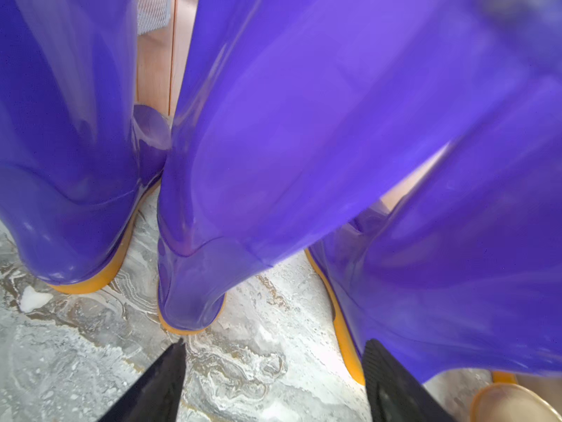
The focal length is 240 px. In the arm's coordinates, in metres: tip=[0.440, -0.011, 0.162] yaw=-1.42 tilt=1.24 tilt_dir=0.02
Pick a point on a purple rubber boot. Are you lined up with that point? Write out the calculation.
Purple rubber boot: pixel (52, 148)
Where the gripper would land if it went straight down: (212, 402)
Offset right in the picture ~ -0.120 m
Offset up in the picture ~ 0.078 m
Picture right, in the arm's axes = (cos(yaw), sin(yaw)) = (cos(-1.42), sin(-1.42)) = (0.150, -0.989)
Picture up, in the arm's axes = (-sin(yaw), cos(yaw)) = (0.989, 0.150)
Move = offset right * picture right + offset up * picture up = -0.120 * (0.150, -0.989) + 0.078 * (0.989, 0.150) = (0.059, 0.130) m
Target = tip + move = (0.440, -0.011) + (0.059, 0.130) = (0.499, 0.119) m
Distance to move = sqrt(0.059**2 + 0.130**2) = 0.143 m
Lined up (within 0.02 m)? 0.143 >= 0.02, so no
